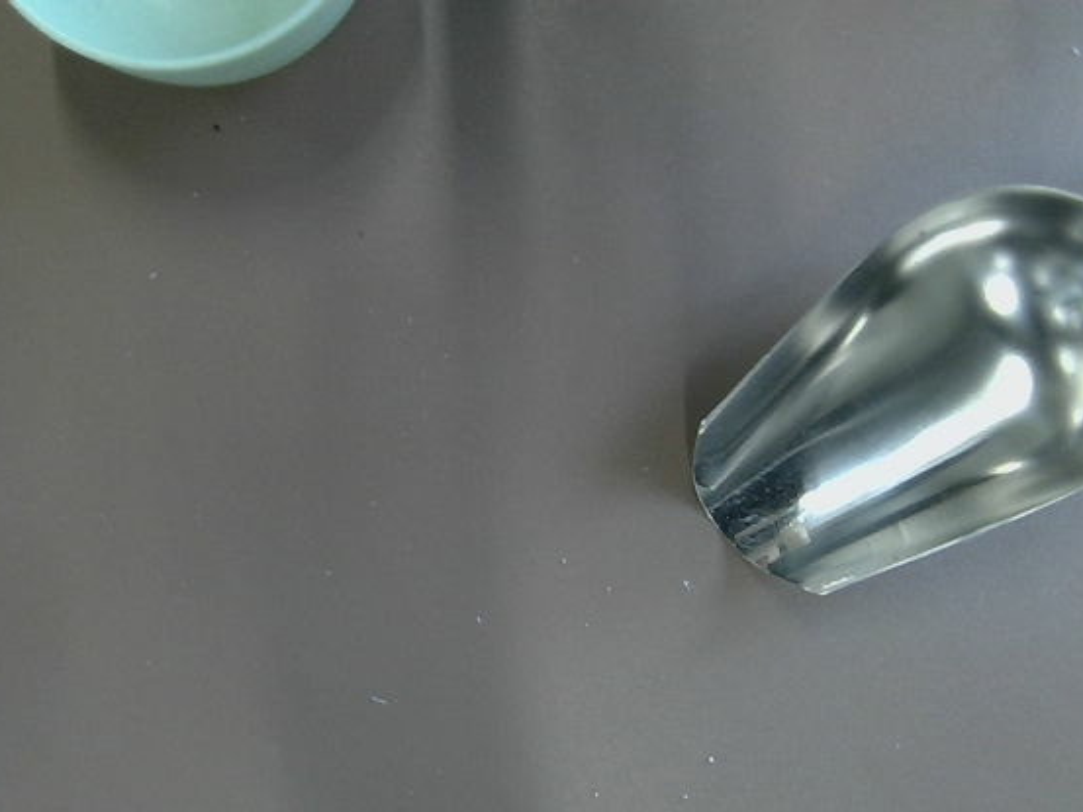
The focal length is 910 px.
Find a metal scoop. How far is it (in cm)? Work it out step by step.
Position in the image: (948, 396)
Opposite edges: (871, 255), (983, 529)
Size in the image = √((983 − 871)² + (529 − 255)²) = 296 px
Real size ≈ 9.5 cm
Distance = focal length × real size ÷ size in the image = 910 × 9.5 ÷ 296 = 29.2 cm
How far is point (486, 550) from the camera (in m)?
0.325
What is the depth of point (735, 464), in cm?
30.2
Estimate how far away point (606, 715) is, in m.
0.323
